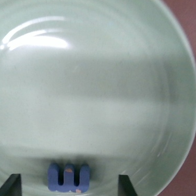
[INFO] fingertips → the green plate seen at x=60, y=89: 8 centimetres.
